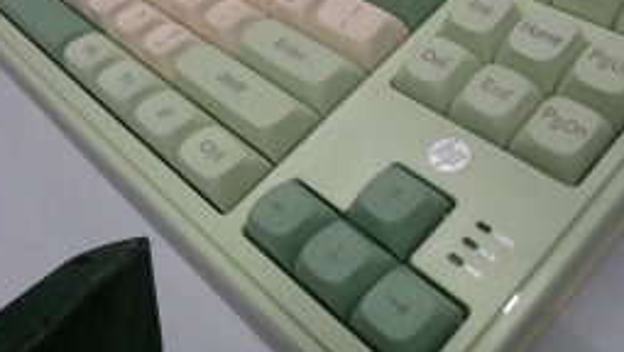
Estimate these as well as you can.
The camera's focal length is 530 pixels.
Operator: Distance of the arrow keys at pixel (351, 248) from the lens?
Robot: About 11.7 cm from the camera.
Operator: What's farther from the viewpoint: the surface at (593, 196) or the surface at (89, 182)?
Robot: The surface at (89, 182) is further.
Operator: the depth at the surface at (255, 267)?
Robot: It's roughly 12.8 cm from the lens.
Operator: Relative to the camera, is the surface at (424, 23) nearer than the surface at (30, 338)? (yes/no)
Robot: No.
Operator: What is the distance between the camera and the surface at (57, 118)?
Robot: Somewhere near 20.8 cm.
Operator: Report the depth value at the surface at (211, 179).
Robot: 13.9 cm or so.
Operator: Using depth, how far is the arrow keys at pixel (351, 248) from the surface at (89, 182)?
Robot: About 11.3 cm, straight-line.
